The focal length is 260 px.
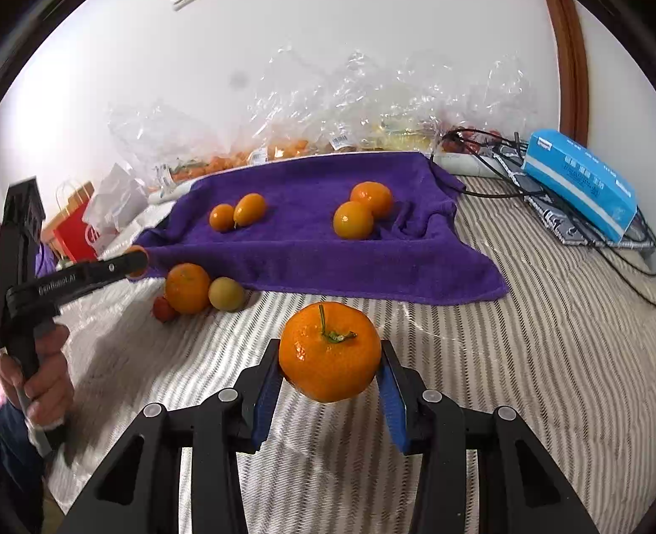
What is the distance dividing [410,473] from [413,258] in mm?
124

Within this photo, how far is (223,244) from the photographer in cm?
19.8

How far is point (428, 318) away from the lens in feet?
0.52

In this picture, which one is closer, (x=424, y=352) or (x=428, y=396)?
(x=428, y=396)

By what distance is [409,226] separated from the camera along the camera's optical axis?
22.0 centimetres

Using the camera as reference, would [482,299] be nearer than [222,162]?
Yes

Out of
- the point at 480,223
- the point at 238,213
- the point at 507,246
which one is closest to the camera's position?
the point at 507,246

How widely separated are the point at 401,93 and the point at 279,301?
368mm

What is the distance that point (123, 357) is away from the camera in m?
0.17

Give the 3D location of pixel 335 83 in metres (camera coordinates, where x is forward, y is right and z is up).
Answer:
(0.376, 0.013, 0.327)

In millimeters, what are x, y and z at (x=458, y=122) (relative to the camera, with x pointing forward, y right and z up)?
(317, 199, 225)

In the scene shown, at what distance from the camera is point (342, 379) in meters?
0.09

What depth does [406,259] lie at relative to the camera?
159 mm

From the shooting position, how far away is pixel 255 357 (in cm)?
15.8

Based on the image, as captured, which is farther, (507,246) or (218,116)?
(218,116)

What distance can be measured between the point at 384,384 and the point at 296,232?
0.611 feet

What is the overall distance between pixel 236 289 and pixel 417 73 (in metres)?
0.43

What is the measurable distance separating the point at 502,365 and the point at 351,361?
0.10 meters

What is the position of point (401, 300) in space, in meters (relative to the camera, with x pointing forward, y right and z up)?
(0.171, 0.051, -0.022)

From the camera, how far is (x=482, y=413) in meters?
0.07

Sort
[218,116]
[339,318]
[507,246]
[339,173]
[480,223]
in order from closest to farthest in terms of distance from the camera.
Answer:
[339,318] < [507,246] < [480,223] < [339,173] < [218,116]

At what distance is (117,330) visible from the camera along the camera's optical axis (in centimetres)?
19.9

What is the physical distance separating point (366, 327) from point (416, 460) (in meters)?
0.07
